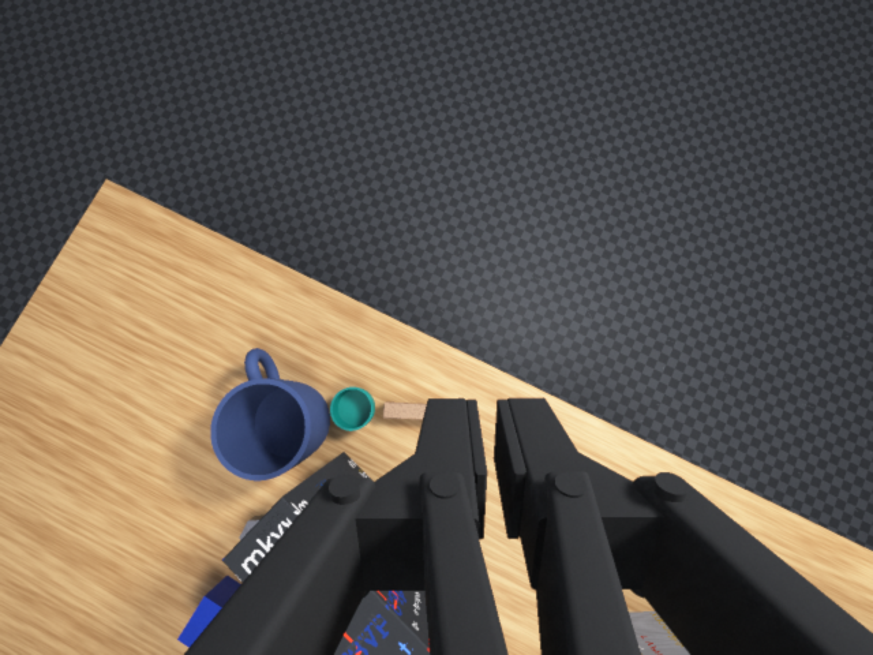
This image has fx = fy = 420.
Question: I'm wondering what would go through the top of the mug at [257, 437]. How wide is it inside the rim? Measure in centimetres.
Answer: Around 6.5 centimeters.

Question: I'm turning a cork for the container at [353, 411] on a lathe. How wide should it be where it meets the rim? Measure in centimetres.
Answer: Around 3.2 centimeters.

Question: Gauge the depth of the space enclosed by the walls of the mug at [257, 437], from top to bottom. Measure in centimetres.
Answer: Around 6.2 centimeters.

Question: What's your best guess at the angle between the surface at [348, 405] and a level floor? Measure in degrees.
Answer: Around 1°.

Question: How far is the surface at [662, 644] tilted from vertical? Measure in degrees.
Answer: Around 0°.

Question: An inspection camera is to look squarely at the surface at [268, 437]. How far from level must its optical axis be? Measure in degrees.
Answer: Around 89°.

